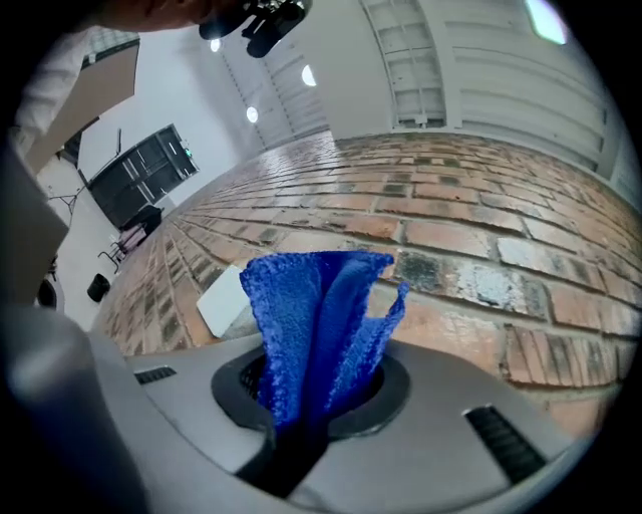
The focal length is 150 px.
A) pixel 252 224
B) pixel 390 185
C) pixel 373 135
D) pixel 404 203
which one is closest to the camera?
pixel 404 203

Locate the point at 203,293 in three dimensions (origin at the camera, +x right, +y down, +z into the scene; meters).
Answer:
(-0.207, 0.066, 0.220)

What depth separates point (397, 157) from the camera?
1.237 ft

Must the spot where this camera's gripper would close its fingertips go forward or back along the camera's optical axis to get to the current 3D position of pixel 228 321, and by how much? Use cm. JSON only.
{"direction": "forward", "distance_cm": 5.1}

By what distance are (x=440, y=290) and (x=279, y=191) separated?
471 mm

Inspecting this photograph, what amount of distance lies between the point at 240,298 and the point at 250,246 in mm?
123

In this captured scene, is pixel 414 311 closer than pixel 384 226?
Yes

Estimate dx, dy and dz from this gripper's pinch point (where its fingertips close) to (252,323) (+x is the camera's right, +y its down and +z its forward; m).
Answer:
(-0.072, 0.024, 0.049)

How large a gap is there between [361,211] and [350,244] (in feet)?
0.257

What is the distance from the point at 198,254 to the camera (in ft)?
1.103

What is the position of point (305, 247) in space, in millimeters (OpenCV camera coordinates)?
(-24, -12, 219)

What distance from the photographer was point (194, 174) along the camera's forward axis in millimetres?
2794

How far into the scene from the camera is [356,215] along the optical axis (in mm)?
236

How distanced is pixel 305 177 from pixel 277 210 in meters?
0.197

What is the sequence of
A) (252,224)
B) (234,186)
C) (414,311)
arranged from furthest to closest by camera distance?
(234,186), (252,224), (414,311)

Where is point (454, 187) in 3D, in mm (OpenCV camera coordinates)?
(247, -128, 213)

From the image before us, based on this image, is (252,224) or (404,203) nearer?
(404,203)

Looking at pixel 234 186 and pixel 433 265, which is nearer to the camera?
pixel 433 265

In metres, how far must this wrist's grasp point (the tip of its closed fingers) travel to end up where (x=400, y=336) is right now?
0.073

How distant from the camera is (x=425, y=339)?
0.098 metres

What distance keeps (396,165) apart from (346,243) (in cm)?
30.7

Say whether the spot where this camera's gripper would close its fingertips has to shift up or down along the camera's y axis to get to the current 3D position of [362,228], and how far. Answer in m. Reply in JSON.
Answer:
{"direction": "up", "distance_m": 0.093}

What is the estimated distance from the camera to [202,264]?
0.956 feet

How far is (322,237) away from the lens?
0.733 feet

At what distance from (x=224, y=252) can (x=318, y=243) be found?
0.718 ft

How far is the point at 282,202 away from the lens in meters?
0.370

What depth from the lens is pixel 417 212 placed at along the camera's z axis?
19.8cm
